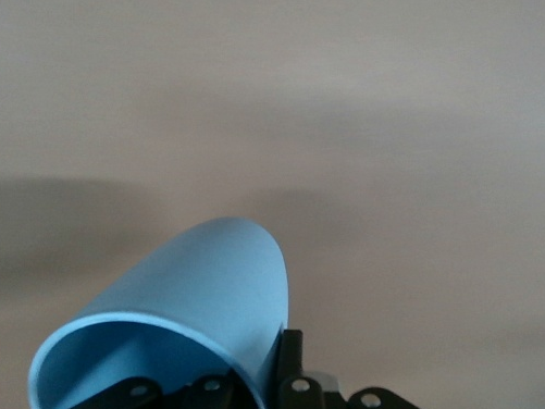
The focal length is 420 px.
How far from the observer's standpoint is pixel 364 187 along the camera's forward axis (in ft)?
1.166

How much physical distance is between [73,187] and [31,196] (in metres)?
0.025

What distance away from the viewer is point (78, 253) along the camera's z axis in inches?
11.72

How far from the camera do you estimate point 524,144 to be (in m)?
0.400

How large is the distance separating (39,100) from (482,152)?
1.185 feet

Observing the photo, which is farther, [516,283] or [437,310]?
[516,283]

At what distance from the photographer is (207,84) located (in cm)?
29.4

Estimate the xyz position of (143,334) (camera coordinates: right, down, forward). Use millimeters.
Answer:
(-53, 54, 177)

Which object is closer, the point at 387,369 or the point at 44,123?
the point at 44,123

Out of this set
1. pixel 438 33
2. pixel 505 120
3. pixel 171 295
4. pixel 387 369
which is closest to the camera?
pixel 171 295

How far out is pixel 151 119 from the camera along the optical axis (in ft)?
0.949

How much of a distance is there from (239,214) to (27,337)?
171mm

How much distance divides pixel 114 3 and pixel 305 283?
0.812ft

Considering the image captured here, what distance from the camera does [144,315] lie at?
0.374 ft

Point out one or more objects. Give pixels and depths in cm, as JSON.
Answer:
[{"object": "light-blue cup", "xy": [184, 321], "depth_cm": 11.4}]

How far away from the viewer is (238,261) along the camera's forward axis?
155 millimetres

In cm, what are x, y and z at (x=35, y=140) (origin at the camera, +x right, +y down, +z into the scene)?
(-14.7, -4.0, 27.2)

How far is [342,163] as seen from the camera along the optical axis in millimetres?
343
